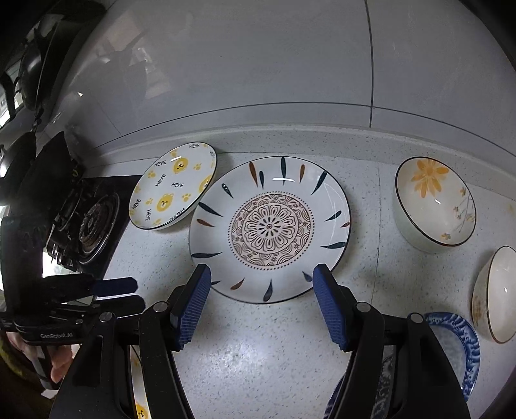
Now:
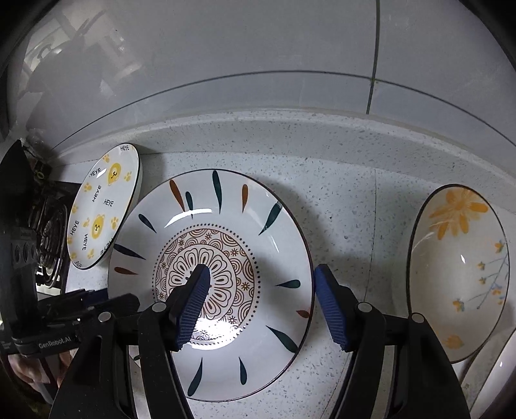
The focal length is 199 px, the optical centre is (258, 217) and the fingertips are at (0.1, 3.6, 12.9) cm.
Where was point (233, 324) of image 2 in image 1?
[297, 248]
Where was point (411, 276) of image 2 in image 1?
[411, 215]
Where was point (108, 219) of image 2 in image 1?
[179, 196]
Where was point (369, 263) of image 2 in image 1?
[379, 211]
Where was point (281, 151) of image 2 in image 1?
[319, 152]
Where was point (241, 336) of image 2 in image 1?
[303, 256]
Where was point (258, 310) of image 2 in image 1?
[314, 237]
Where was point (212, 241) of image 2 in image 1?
[279, 200]
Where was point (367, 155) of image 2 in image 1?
[372, 153]
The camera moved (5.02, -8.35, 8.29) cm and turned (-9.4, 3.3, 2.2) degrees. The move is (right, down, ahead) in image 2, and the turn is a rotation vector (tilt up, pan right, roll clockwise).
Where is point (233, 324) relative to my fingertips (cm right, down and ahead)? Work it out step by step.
Match in image 1: (297, 248)
Lens distortion: too large to triangulate
Depth ≈ 13.7 cm
Right of the camera ≈ -1.9 cm
Down from the camera ≈ 8.2 cm
From the fingertips = (right, down, depth) − fingertips = (-1.9, 8.2, 13.7) − (0.1, 3.6, 12.9) = (-2.0, 4.6, 0.8) cm
If I closed now, would that point be between the fingertips? no
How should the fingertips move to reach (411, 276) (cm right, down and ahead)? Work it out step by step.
Match in image 1: (411, 215)
Lens distortion: too large to triangulate
Depth ≈ 12.0 cm
Right of the camera ≈ 12.4 cm
Down from the camera ≈ 4.8 cm
From the fingertips = (right, down, depth) − fingertips = (12.4, 4.8, 12.0) − (0.1, 3.6, 12.9) = (12.3, 1.2, -0.9) cm
If I closed now, would that point be between the fingertips? no
